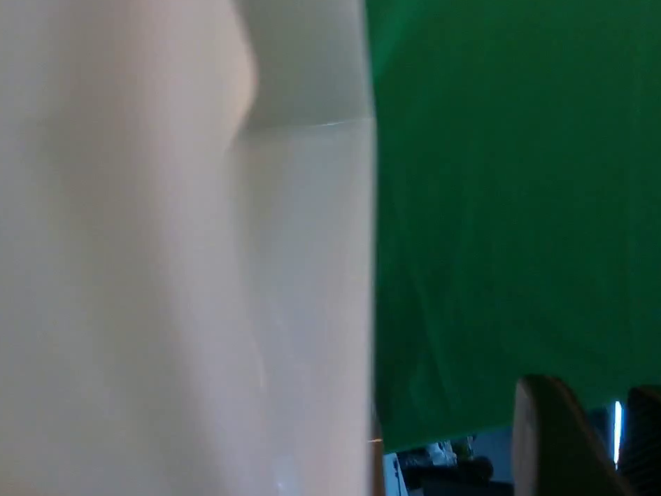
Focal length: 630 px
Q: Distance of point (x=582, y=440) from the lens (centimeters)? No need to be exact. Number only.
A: 9
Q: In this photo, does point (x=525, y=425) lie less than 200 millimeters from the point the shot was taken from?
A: Yes
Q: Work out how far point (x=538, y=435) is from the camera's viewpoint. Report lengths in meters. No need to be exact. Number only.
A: 0.09
